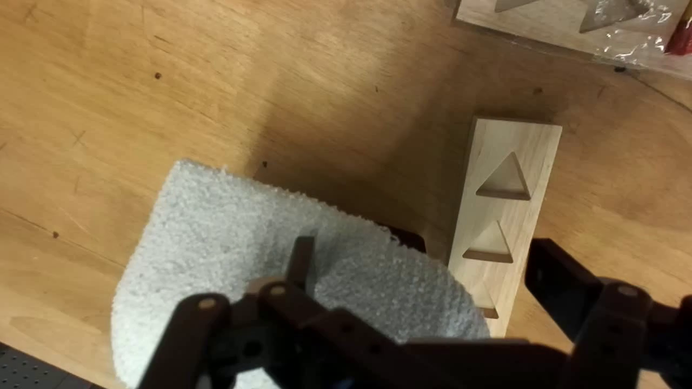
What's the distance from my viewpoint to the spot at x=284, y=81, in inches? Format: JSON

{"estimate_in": 10.3}

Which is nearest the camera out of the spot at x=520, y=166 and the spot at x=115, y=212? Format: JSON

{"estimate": "spot at x=520, y=166"}

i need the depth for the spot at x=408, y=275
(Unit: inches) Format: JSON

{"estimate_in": 6.1}

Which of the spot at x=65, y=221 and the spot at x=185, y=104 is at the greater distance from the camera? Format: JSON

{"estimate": "spot at x=65, y=221"}

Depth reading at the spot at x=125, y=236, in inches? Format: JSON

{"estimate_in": 12.6}

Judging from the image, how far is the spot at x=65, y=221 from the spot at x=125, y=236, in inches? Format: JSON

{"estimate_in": 2.0}

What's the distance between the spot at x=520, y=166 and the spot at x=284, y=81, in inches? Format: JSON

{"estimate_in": 6.4}

